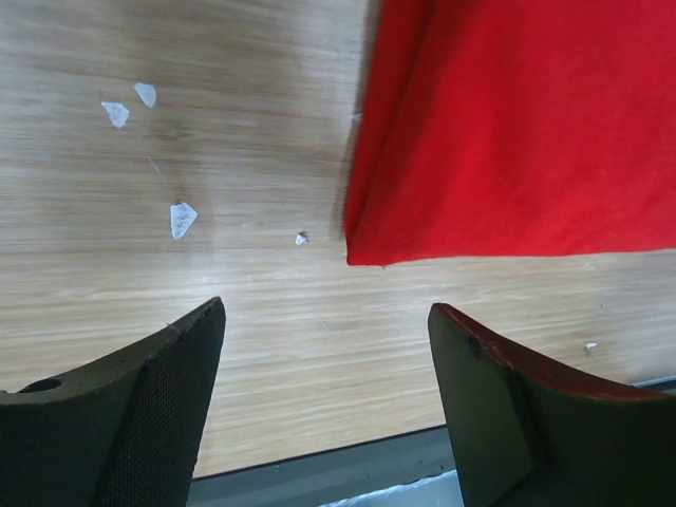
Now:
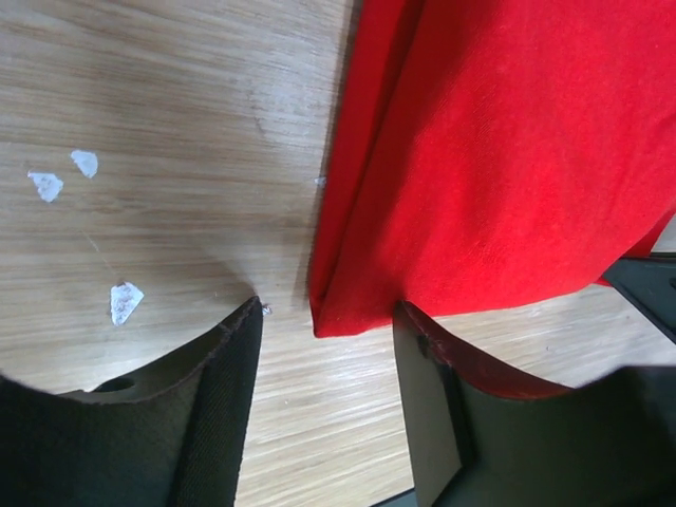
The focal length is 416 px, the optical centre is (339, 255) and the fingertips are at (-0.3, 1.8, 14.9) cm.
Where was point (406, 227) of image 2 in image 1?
[432, 165]
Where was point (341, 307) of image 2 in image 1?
[373, 241]
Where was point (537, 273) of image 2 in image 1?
[579, 222]
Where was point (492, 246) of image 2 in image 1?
[525, 189]
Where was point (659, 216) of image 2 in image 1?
out of view
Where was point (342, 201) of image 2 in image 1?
[374, 136]
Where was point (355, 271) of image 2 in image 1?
[383, 205]
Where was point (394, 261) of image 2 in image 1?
[420, 197]
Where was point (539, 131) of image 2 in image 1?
[576, 64]
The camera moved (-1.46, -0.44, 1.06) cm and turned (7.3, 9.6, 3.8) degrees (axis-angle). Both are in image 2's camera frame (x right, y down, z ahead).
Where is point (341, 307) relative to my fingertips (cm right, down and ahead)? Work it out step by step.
Match in image 1: (373, 241)
Lens distortion: small
With the camera's turn undone = (373, 241) rotated by (-7.3, -9.6, -3.8) degrees = (304, 294)
Parallax in x = 304 - 341 = -37 px
Pixels from centre = 304 - 339 = -35 px
Depth = (focal length * move right - pixels from centre * move ahead) / parallax = (416 * (-1.46) - (-35) * 1.06) / (-37) = (-607.36 - (-37.1)) / (-37) = -570.26 / (-37) = 15.4 cm
Right of the camera = (x - centre x) * depth / focal length = (341 - 339) * 15.4 / 416 = 0.1 cm
Down from the camera = (y - centre y) * depth / focal length = (307 - 255) * 15.4 / 416 = 1.9 cm
From the fingertips = (right, down, depth) - fingertips = (0.1, 1.9, 15.4) - (-0.3, 1.8, 14.9) = (0.4, 0.1, 0.5) cm
Is that point where the fingertips would close? yes
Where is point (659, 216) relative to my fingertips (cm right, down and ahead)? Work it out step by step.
Match in image 1: out of view, so can't triangulate
Depth by eye ~ 22.7 cm
Right of the camera ~ 17.8 cm
Down from the camera ~ -2.2 cm
From the fingertips = (right, down, depth) - fingertips = (17.8, -2.2, 22.7) - (-0.3, 1.8, 14.9) = (18.1, -4.0, 7.8) cm
Is that point where the fingertips would close? no
